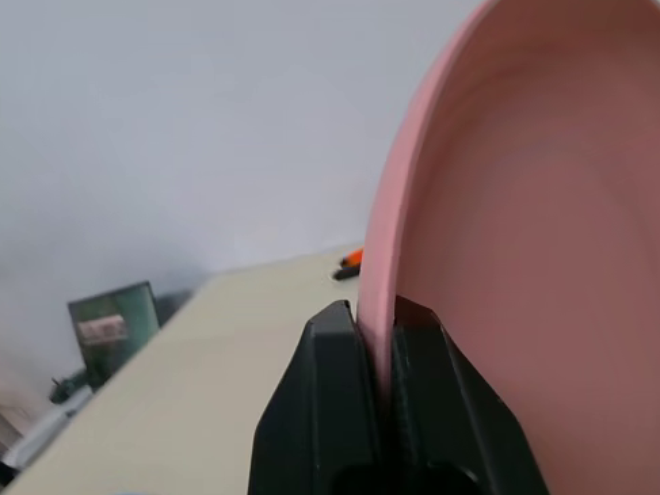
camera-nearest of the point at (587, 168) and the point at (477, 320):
the point at (477, 320)
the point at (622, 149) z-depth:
16.6 centimeters
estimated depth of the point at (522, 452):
6.4 centimeters
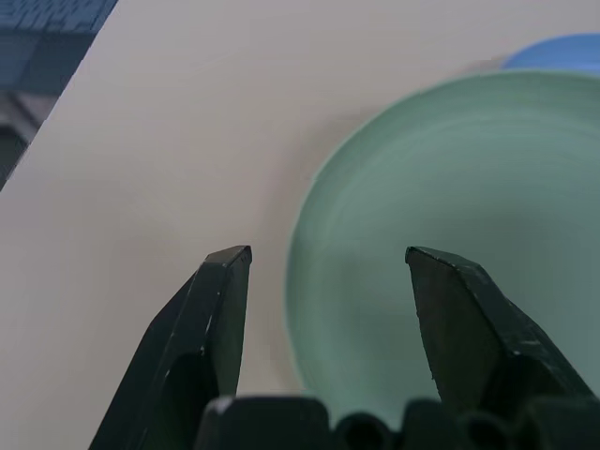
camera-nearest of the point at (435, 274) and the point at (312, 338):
the point at (435, 274)
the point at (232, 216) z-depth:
19.3 centimeters
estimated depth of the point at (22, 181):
22.7 centimeters
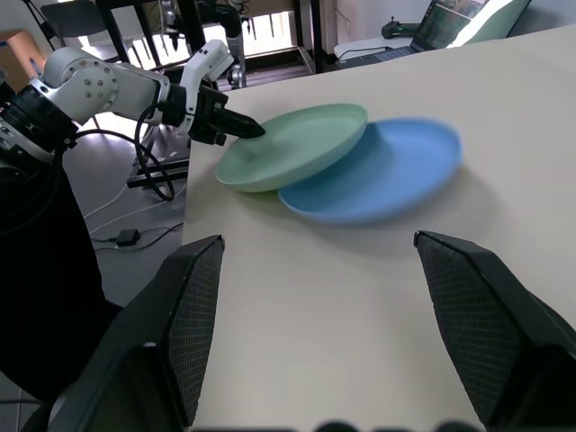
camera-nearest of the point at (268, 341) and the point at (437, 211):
the point at (268, 341)
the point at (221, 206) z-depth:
40.3 centimeters
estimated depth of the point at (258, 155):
45.0 centimeters
